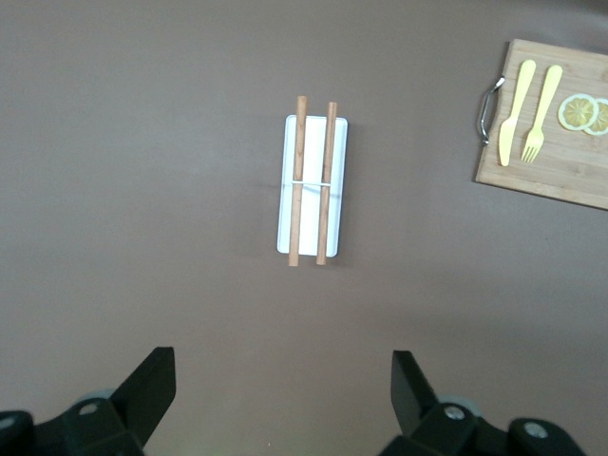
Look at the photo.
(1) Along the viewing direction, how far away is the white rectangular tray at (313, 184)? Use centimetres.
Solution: 56.0cm
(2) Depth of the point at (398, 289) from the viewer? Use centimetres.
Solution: 65.6cm
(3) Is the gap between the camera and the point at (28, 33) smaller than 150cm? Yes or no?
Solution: yes
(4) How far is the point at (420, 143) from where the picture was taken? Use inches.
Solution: 25.0in
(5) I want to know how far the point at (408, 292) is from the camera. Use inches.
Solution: 25.8in
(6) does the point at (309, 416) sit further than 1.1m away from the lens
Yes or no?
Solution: no
